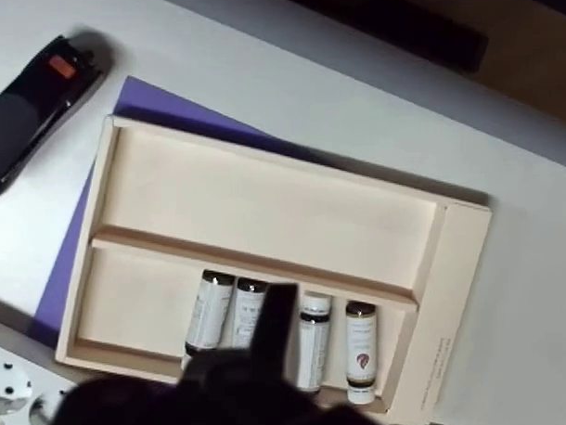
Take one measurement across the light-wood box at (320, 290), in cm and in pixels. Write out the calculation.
Physical size: about 28.4 cm
Edges: (80, 237), (458, 321)
Size in pixels = sqrt((458 - 80)^2 + (321 - 237)^2) = 387 px
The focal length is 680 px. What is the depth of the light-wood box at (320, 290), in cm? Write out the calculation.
Depth = focal length * physical size / size in pixels = 680 * 28.4 / 387 = 49.9 cm
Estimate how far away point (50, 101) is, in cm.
42.6
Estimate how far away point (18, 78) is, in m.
0.42
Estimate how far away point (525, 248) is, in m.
0.56
